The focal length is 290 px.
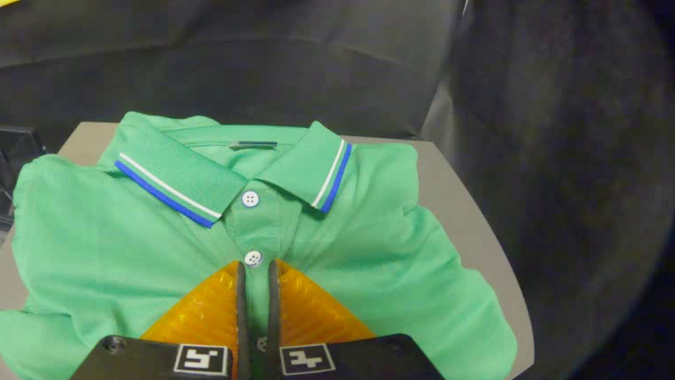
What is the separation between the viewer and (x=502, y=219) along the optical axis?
515 millimetres

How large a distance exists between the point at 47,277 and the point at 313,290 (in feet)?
0.459

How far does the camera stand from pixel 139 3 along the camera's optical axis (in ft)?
0.990

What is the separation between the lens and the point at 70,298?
8.7 cm

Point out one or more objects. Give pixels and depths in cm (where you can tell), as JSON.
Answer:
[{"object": "green polo shirt", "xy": [110, 249], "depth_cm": 11.5}, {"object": "grey table", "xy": [468, 204]}]

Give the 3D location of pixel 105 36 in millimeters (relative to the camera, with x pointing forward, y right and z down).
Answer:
(316, -403, -315)

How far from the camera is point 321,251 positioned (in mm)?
158

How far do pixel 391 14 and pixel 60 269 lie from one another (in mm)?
629

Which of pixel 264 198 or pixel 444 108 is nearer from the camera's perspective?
pixel 264 198

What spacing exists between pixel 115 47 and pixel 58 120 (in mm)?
243

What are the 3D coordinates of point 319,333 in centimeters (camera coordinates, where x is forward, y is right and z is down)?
(9.2, -0.3, 5.9)

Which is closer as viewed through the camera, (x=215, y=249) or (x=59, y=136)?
(x=215, y=249)

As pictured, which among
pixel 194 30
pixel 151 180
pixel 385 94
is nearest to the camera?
pixel 151 180

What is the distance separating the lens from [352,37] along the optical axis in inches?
19.35

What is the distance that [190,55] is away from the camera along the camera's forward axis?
0.432 metres

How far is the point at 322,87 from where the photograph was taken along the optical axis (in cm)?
56.4

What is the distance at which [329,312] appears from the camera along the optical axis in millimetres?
106

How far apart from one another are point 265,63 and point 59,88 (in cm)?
44.9
